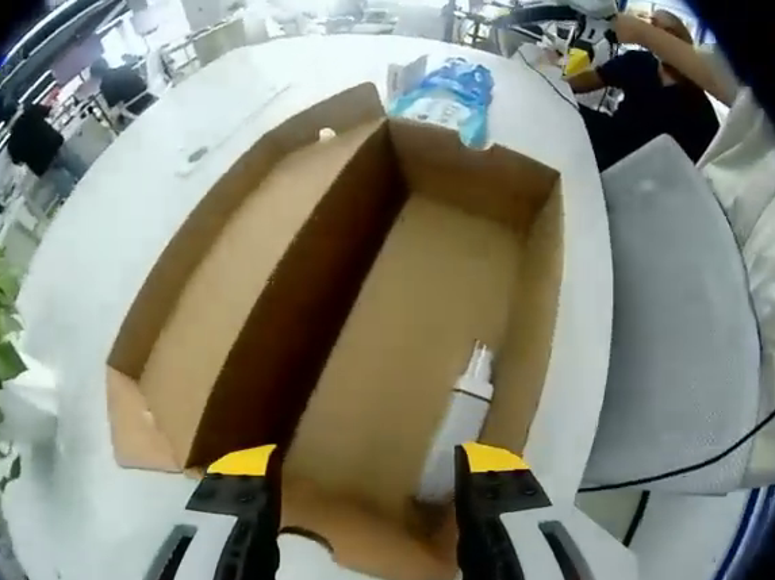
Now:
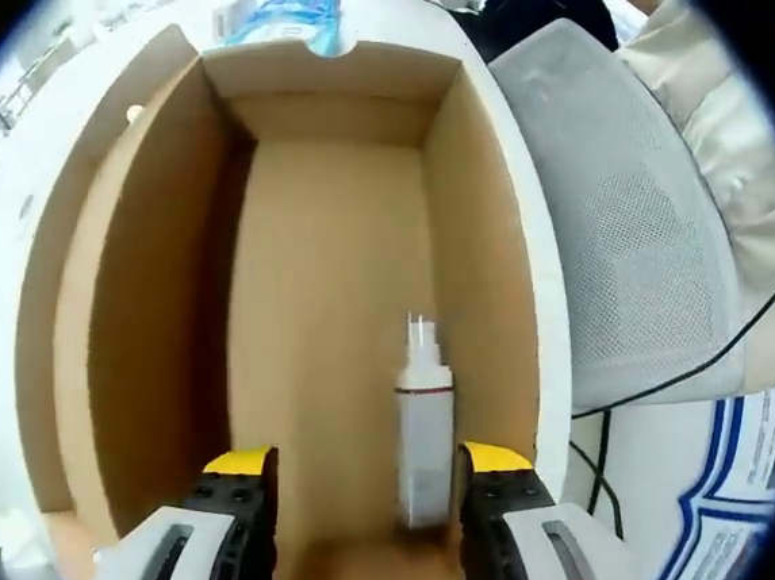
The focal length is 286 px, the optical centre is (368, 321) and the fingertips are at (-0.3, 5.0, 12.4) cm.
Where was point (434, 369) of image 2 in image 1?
[482, 384]
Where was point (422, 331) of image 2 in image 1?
[483, 356]
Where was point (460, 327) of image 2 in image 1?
[509, 360]
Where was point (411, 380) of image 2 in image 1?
[464, 385]
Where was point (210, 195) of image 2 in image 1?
[369, 218]
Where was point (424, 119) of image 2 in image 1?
[530, 211]
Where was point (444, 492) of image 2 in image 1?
[455, 480]
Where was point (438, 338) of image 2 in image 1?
[492, 364]
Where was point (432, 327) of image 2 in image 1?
[490, 356]
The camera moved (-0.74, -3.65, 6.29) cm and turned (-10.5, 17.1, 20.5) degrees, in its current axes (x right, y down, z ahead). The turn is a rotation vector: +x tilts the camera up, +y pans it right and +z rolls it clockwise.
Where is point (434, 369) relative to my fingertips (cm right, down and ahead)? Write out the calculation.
Same point in image 1: (482, 384)
Lens distortion: small
Corrected for the turn = (482, 384) rotated by (10.5, -17.1, -20.5) degrees = (396, 303)
Parallax in y = 303 - 369 = -66 px
Pixels from centre = 303 - 321 = -18 px
Depth = (focal length × move down - pixels from centre × move ahead) / parallax = (286 × (-3.65) - (-18) × 6.29) / (-66) = (-1043.9 - (-113.22)) / (-66) = -930.68 / (-66) = 14.1 cm
Right of the camera = (x - centre x) × depth / focal length = (434 - 368) × 14.1 / 286 = 3.3 cm
Down from the camera = (y - centre y) × depth / focal length = (369 - 321) × 14.1 / 286 = 2.4 cm
Offset = (right, down, depth) - fingertips = (3.3, 2.4, 14.1) - (-0.3, 5.0, 12.4) = (3.6, -2.6, 1.7) cm
Between the fingers? no
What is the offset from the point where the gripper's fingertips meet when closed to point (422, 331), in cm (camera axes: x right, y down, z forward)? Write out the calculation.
Same point in image 1: (483, 356)
Lens distortion: small
Corrected for the turn = (483, 356) rotated by (10.5, -17.1, -20.5) degrees = (389, 278)
Parallax in y = 278 - 331 = -53 px
Pixels from centre = 278 - 321 = -43 px
Depth = (focal length × move down - pixels from centre × move ahead) / parallax = (286 × (-3.65) - (-43) × 6.29) / (-53) = (-1043.9 - (-270.47)) / (-53) = -773.43 / (-53) = 14.6 cm
Right of the camera = (x - centre x) × depth / focal length = (422 - 368) × 14.6 / 286 = 2.8 cm
Down from the camera = (y - centre y) × depth / focal length = (331 - 321) × 14.6 / 286 = 0.5 cm
Offset = (right, down, depth) - fingertips = (2.8, 0.5, 14.6) - (-0.3, 5.0, 12.4) = (3.1, -4.5, 2.2) cm
Between the fingers? no
